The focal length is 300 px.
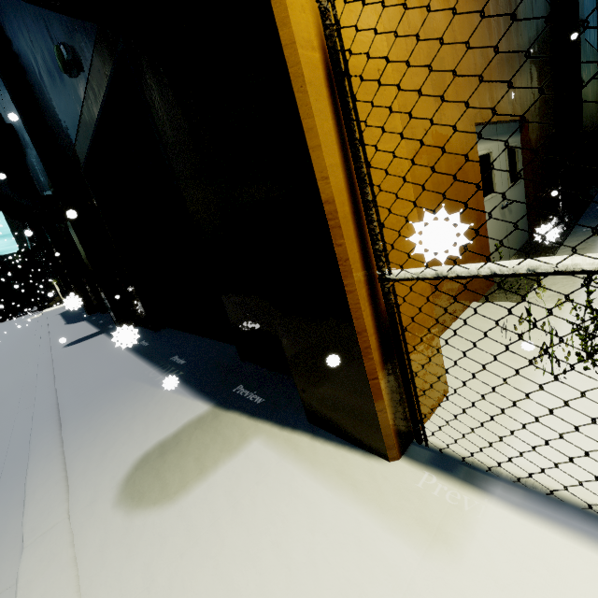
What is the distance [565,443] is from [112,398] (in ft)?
18.4

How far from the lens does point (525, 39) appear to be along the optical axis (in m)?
5.95

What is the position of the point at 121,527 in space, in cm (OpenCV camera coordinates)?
(-141, 181, 237)

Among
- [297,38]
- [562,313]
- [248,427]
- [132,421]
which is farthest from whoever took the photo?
[132,421]

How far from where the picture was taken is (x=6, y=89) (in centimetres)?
802

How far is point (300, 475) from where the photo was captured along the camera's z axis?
2344mm

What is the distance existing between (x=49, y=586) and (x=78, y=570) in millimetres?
153

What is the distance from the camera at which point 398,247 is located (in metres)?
2.17

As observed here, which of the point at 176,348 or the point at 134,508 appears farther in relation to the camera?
the point at 176,348

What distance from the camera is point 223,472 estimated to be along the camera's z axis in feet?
8.53

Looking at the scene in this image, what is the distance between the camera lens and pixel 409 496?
193 centimetres

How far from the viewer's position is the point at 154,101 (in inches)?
144

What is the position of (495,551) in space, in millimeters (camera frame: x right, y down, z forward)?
(1011, 1299, 1537)

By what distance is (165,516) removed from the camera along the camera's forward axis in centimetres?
234

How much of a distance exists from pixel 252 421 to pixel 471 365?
2321 millimetres

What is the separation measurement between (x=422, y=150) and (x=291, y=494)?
363 cm

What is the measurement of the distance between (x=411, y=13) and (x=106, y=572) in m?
5.61

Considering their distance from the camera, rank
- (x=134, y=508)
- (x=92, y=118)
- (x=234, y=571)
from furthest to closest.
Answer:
1. (x=92, y=118)
2. (x=134, y=508)
3. (x=234, y=571)

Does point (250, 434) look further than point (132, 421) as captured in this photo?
No

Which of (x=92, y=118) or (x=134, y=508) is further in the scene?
(x=92, y=118)

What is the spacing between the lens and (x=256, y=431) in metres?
3.01

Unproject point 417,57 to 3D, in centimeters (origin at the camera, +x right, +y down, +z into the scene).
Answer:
(129, -264, 327)

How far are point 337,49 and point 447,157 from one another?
2775 mm
